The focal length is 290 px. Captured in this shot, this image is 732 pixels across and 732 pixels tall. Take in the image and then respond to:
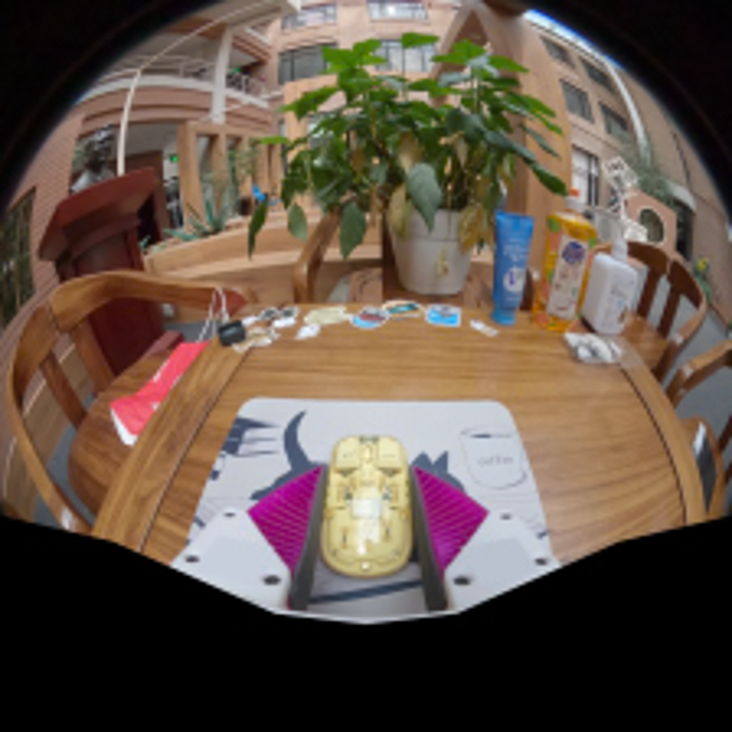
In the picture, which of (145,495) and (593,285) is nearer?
(145,495)

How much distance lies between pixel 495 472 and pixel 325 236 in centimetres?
83.9

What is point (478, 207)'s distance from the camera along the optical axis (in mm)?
623

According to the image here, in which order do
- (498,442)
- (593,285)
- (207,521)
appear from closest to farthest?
(207,521), (498,442), (593,285)

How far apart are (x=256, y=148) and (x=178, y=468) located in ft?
23.70

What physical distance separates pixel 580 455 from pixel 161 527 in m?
0.36

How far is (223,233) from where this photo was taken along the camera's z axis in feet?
5.95

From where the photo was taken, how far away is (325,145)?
778 mm

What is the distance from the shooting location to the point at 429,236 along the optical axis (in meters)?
0.70

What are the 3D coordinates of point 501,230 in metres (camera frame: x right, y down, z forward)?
(0.172, -0.172, 0.306)

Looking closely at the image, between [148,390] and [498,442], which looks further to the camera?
[148,390]

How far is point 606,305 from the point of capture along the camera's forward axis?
319 mm

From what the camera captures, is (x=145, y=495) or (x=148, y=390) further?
(x=148, y=390)

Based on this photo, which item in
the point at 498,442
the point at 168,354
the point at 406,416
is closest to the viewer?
the point at 498,442

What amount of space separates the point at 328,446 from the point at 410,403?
0.282ft

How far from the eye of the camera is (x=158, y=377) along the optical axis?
0.54 m

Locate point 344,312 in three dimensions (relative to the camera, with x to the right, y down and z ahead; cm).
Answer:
(-3.2, -7.9, 41.9)

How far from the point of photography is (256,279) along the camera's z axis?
140.5cm

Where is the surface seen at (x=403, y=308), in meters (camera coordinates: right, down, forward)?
(0.056, -0.085, 0.423)

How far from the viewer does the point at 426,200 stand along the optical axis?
52.3 centimetres

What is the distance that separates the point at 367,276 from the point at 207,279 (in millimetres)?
1009

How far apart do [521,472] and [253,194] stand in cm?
652.4

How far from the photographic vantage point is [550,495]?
0.17 m
